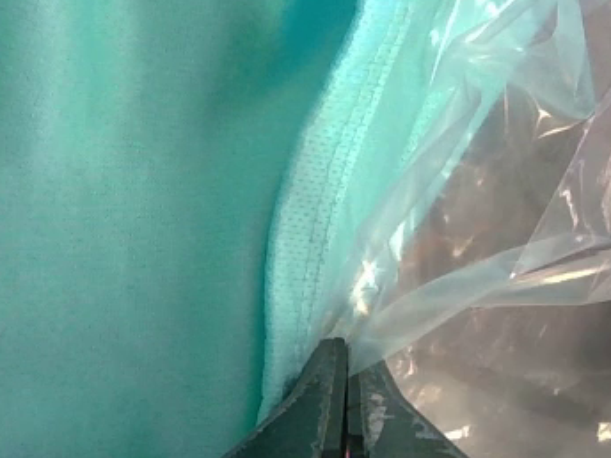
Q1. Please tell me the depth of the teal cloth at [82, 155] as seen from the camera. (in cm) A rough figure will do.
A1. It's 12 cm away.

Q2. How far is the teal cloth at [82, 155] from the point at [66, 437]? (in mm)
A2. About 49 mm apart.

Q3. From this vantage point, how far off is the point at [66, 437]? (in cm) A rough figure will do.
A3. I'd say 12 cm.

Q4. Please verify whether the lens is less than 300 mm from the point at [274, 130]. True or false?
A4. true

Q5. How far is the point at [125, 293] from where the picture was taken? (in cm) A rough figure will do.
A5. Roughly 12 cm from the viewpoint.

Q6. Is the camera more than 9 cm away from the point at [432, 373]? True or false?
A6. true

